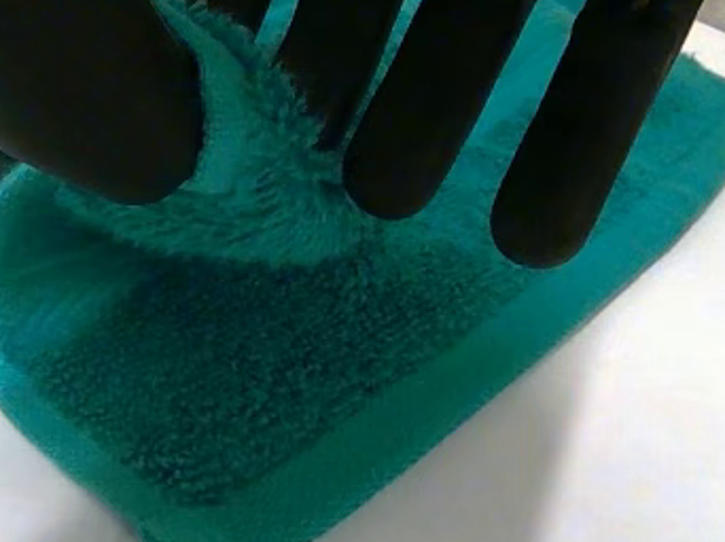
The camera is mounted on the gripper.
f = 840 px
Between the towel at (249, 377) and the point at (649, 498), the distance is 3.2 inches.
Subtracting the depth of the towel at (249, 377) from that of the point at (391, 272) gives 1.4 inches.
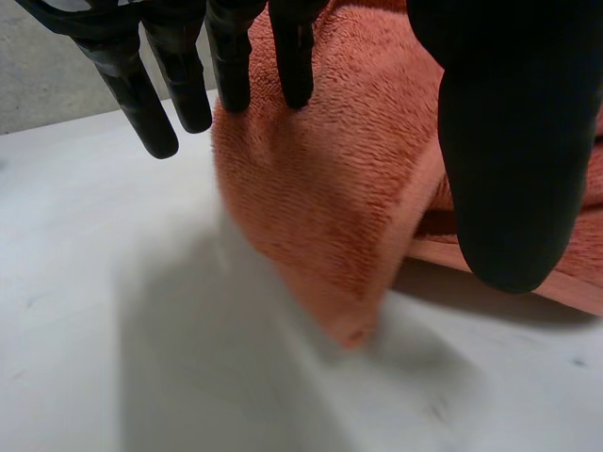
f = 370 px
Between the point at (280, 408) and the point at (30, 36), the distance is 25.3 inches.
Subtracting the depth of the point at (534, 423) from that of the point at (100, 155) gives 9.0 inches.
